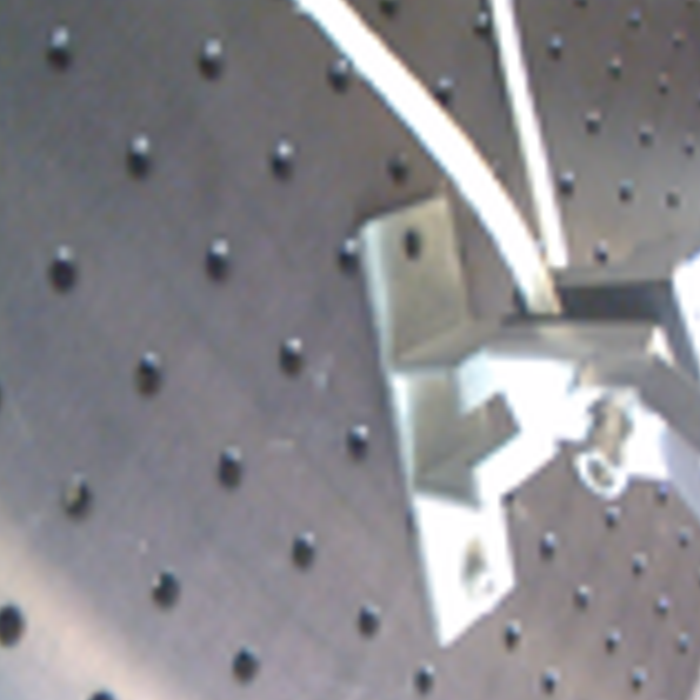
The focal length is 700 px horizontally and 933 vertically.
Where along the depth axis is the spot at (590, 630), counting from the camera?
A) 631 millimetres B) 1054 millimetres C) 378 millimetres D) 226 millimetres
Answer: D)
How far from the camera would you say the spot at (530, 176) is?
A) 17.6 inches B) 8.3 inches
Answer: B)
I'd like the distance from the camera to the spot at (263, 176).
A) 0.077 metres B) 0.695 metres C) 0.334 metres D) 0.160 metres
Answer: D)
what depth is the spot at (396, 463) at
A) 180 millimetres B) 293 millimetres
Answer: A)
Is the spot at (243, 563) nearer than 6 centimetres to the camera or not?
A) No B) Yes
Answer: A)
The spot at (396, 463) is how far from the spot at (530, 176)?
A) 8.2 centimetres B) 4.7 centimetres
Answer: A)
